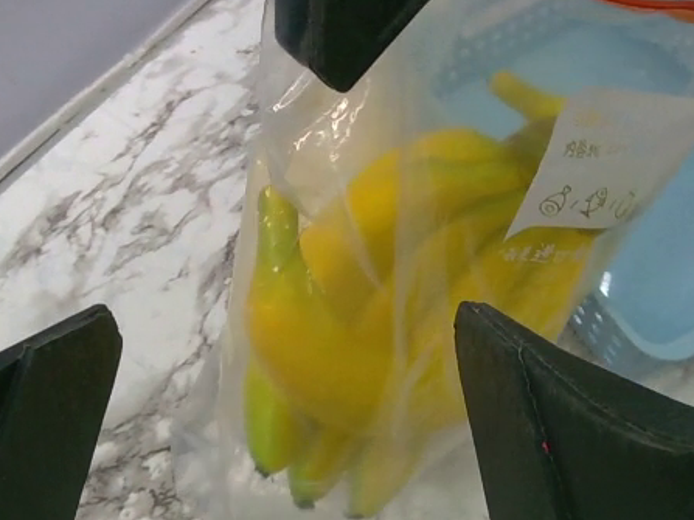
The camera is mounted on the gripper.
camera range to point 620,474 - 7.5 centimetres
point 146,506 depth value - 40.0 centimetres
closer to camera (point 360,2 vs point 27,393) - point 27,393
